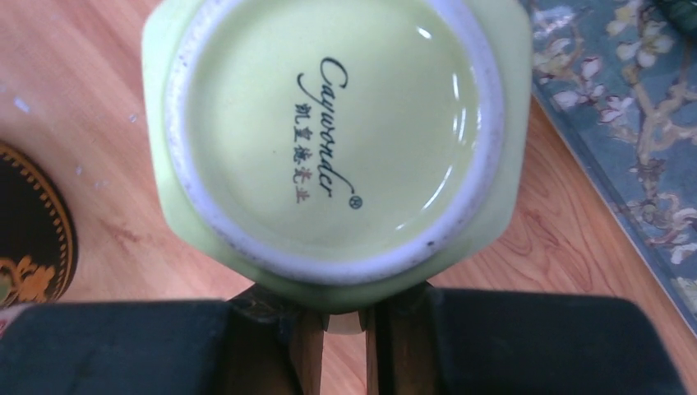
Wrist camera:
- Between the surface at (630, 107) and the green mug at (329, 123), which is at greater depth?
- the surface at (630, 107)
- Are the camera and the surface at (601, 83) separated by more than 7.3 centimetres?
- yes
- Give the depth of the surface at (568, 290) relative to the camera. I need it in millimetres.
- 173 millimetres
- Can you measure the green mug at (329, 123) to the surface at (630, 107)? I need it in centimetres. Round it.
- 16 centimetres
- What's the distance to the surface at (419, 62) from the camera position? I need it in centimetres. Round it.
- 5 centimetres
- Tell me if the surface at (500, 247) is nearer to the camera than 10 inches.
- yes
